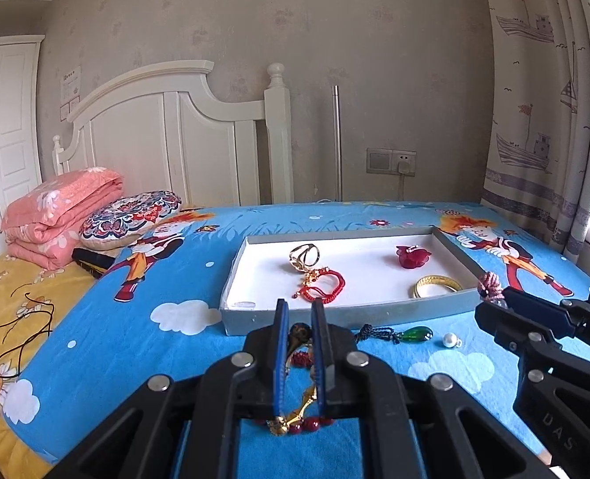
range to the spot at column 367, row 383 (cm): 6.1
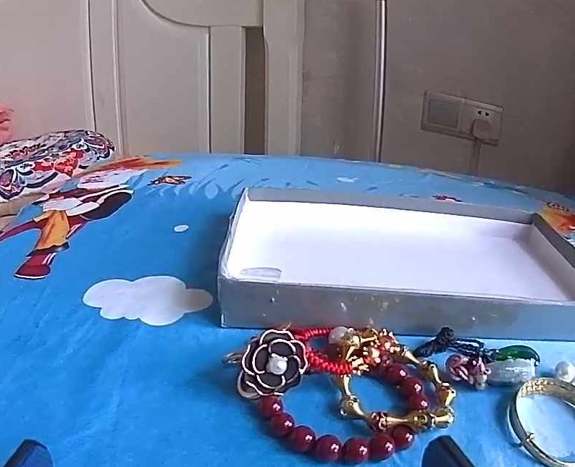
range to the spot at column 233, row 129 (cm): 97.5
